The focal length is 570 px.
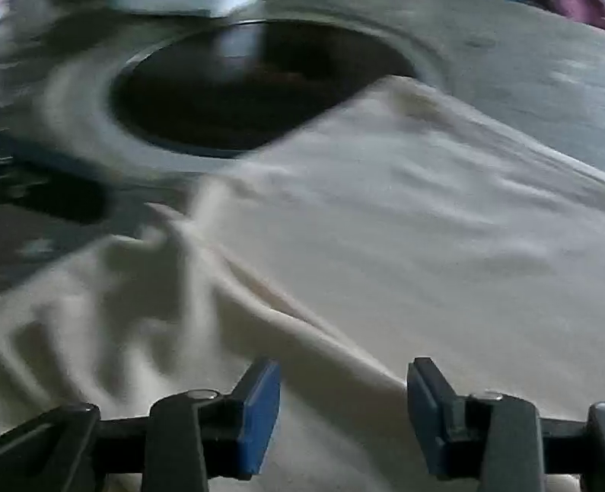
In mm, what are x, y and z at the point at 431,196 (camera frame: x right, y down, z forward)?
(65, -25, 280)

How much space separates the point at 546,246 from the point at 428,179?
0.239 ft

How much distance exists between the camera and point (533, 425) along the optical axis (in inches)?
3.38

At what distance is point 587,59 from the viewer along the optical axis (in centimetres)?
43.7

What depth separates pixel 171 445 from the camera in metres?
0.08

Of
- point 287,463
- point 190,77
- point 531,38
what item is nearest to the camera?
point 287,463

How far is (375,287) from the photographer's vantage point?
0.768 ft

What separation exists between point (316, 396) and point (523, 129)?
243mm

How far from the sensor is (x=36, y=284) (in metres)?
0.22

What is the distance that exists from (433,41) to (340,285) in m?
0.30

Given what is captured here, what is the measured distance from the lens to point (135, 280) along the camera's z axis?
0.724 ft

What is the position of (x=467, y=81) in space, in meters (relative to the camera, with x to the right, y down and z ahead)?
(0.121, -0.122, 0.392)

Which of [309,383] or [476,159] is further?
[476,159]

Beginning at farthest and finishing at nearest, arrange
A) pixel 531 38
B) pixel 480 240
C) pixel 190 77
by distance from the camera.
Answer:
pixel 531 38, pixel 190 77, pixel 480 240

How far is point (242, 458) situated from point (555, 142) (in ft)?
1.01

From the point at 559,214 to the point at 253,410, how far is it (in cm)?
22.1

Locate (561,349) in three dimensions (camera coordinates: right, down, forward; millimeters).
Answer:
(103, 42, 206)

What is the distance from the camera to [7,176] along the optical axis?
0.16 m

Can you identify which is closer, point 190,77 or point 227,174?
point 227,174

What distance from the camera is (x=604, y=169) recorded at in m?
0.31

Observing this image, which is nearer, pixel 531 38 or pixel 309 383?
pixel 309 383

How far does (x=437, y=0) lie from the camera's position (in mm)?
539

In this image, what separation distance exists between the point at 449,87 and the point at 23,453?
0.38 m
